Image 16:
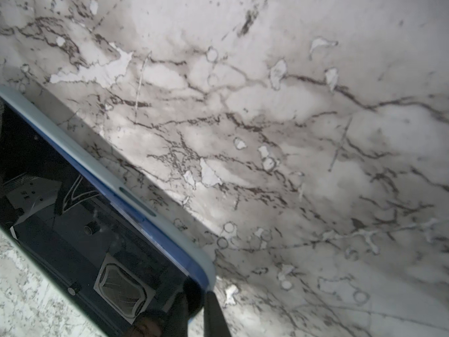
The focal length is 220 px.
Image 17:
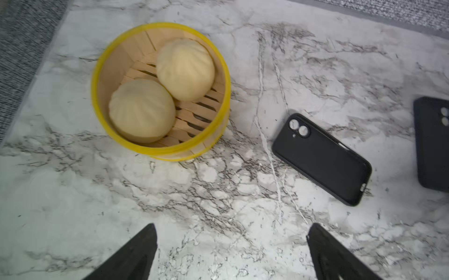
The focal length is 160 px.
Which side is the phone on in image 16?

left

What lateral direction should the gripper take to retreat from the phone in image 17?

left

